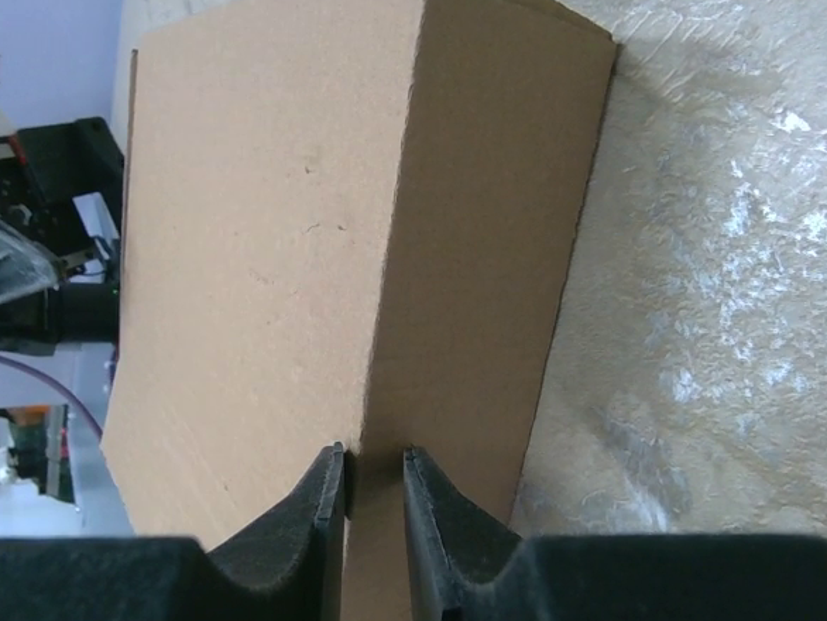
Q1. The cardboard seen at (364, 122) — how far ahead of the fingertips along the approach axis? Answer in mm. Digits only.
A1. 54

